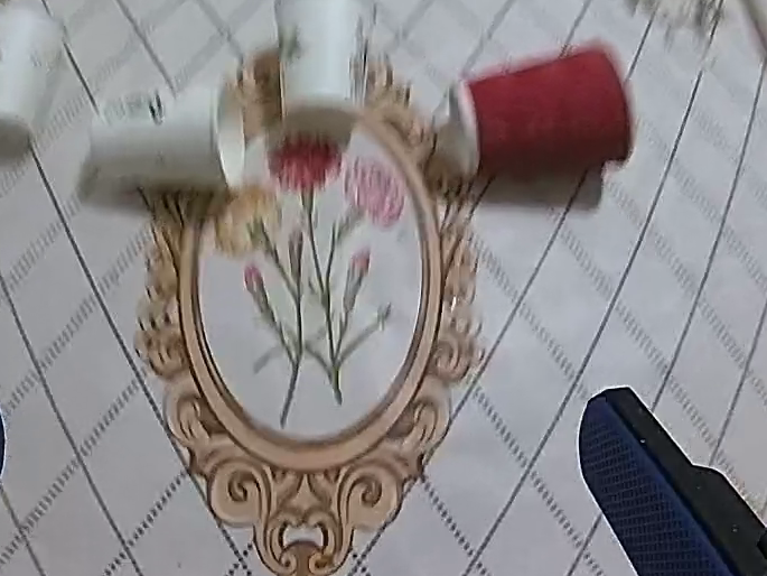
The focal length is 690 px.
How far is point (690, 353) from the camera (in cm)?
40.9
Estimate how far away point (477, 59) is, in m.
0.52
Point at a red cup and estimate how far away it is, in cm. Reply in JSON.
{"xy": [554, 114], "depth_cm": 41.4}
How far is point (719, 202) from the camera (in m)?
0.46
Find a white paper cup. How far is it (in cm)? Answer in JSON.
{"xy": [150, 139], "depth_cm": 42.6}
